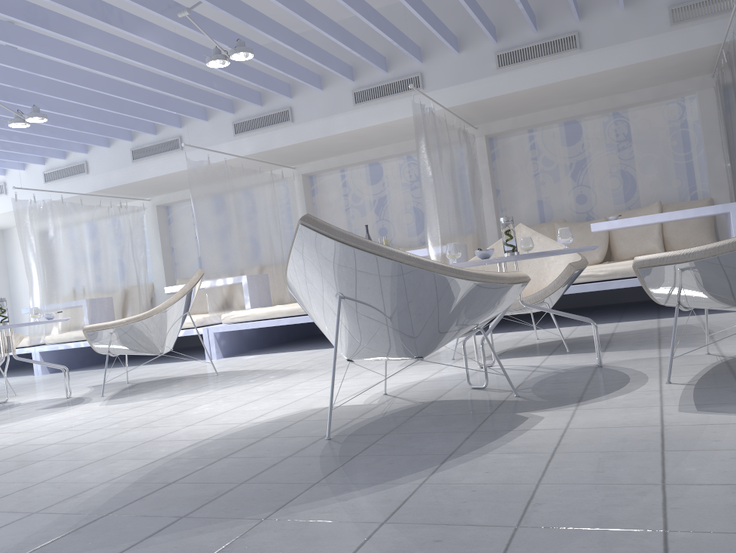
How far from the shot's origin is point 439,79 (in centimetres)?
612

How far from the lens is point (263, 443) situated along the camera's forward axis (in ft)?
7.51

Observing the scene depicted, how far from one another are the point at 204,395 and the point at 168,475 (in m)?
1.70

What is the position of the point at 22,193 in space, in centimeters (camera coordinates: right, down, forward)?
(-432, -104, 830)

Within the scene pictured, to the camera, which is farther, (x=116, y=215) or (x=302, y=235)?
(x=116, y=215)

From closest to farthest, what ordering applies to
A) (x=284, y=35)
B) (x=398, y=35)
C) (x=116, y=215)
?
(x=284, y=35), (x=398, y=35), (x=116, y=215)

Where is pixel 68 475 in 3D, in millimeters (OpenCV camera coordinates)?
(-985, 653, 2187)

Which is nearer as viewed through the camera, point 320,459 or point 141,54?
point 320,459

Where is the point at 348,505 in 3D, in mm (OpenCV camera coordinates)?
(-46, 522, 1524)

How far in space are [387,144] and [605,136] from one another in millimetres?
2256

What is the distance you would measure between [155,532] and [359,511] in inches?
18.4

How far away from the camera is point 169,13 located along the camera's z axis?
14.8ft

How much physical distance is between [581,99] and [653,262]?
4616 mm

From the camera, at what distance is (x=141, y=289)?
334 inches

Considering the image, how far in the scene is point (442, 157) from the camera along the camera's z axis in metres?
5.51

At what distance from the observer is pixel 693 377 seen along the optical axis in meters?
2.46

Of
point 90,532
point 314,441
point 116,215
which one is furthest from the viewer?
point 116,215

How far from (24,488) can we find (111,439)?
2.13ft

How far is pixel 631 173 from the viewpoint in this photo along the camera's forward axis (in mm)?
6627

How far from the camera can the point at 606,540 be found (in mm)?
1161

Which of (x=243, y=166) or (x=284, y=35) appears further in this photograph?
(x=243, y=166)

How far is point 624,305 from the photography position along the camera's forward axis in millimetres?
6158

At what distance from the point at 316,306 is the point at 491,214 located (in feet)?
15.8
